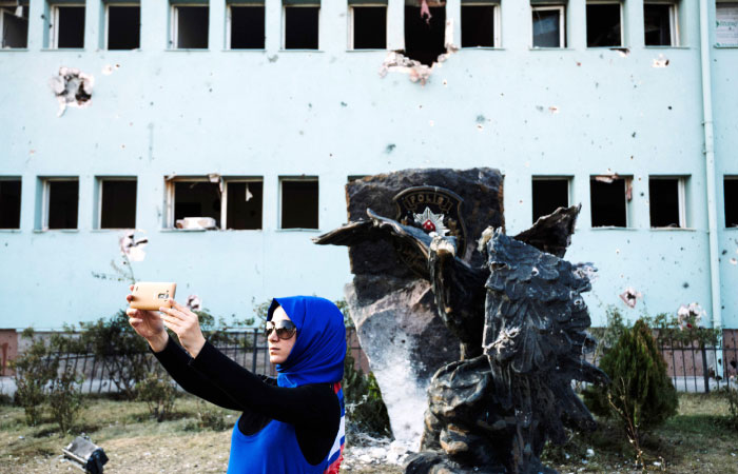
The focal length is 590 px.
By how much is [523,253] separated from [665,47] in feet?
30.8

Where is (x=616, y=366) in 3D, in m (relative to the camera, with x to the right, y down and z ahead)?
(2.45, 1.28, 5.87)

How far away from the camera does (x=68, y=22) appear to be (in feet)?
39.2

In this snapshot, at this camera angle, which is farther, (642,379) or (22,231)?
(22,231)

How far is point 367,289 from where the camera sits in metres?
5.73

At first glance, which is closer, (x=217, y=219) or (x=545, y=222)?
(x=545, y=222)

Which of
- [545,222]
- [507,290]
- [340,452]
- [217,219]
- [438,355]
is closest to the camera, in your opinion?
[340,452]

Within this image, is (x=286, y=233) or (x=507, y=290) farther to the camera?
(x=286, y=233)

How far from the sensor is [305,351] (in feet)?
6.31

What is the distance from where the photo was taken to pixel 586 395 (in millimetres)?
6379

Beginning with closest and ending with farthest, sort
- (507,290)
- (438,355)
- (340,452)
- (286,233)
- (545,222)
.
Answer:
(340,452) < (507,290) < (545,222) < (438,355) < (286,233)

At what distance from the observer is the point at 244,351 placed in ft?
29.8

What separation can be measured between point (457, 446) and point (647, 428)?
3677 mm

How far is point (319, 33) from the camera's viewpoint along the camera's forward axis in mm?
10805

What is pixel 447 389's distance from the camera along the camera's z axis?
311 cm

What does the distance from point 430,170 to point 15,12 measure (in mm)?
10151

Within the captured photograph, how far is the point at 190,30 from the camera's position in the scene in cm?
1173

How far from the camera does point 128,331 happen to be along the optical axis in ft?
29.0

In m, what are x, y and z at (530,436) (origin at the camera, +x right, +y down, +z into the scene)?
(0.83, 1.03, 3.05)

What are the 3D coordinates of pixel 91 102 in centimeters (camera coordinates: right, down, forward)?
(-501, -242, 1068)

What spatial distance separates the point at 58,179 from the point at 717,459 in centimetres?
1094

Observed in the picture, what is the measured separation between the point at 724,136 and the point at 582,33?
3.07 meters

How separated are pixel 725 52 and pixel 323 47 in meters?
7.16
